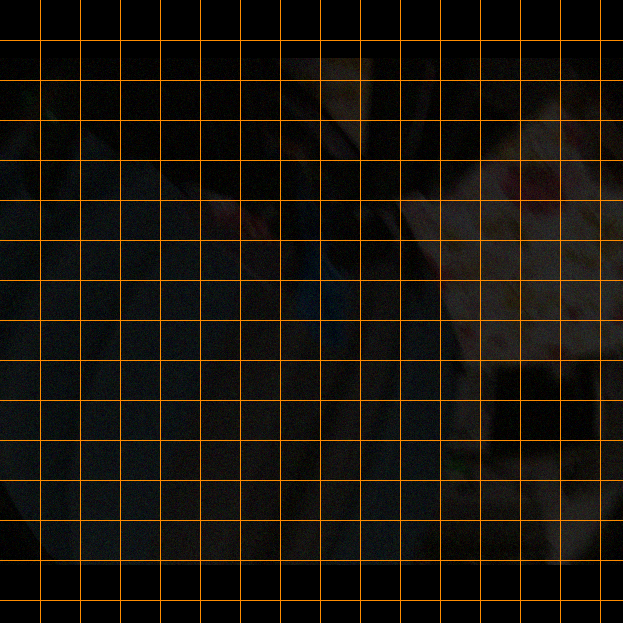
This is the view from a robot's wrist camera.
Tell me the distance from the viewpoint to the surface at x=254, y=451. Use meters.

0.270 m.

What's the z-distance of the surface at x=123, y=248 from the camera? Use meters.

0.203 m.

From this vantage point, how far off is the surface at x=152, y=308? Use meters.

0.243 m.

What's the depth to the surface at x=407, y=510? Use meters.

0.537 m.

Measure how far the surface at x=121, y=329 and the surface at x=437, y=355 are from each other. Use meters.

0.875 m.

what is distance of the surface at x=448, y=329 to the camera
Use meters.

0.929 m.

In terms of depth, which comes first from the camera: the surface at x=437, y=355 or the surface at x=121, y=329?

The surface at x=121, y=329.

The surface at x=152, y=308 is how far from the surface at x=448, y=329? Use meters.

1.049 m.

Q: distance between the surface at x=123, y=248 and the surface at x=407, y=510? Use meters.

0.951 m.

